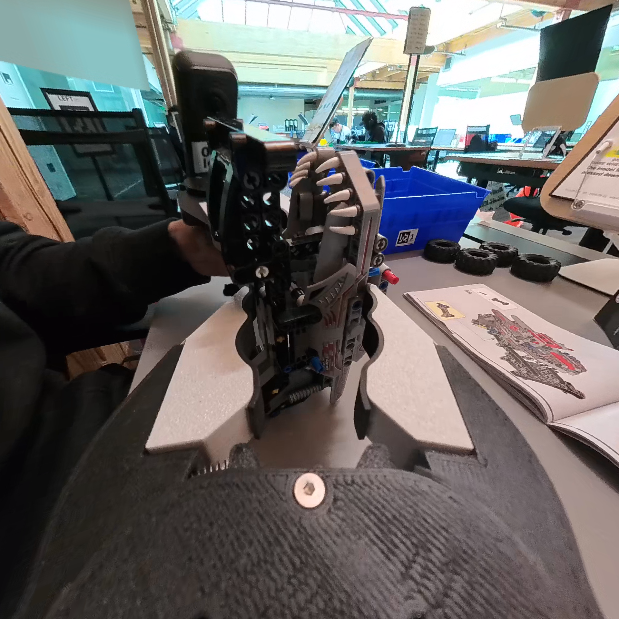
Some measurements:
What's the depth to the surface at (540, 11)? 4.531 m.
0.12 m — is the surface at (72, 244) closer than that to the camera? Nope.
